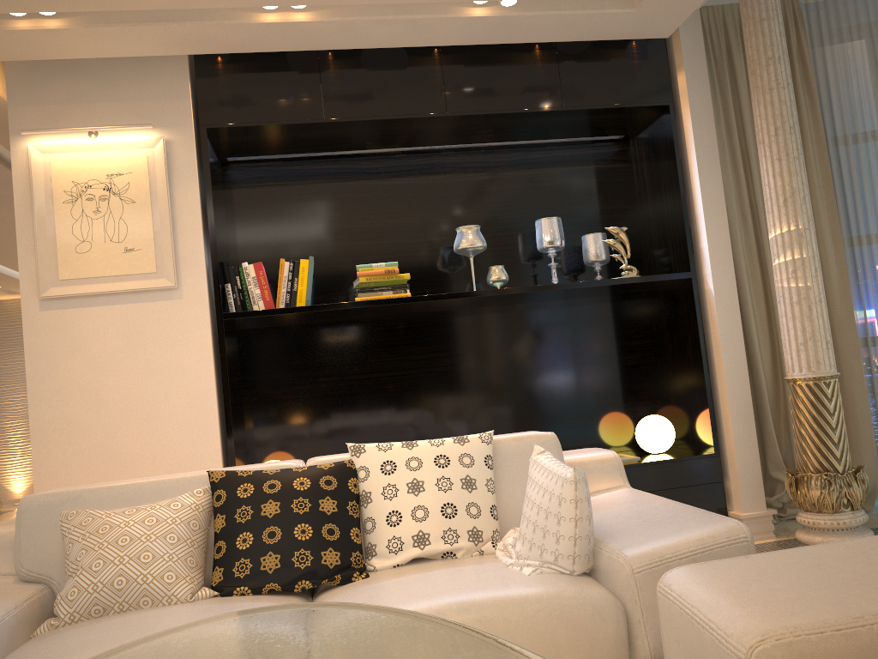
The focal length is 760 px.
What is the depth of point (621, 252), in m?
4.05
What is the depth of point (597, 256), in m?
4.28
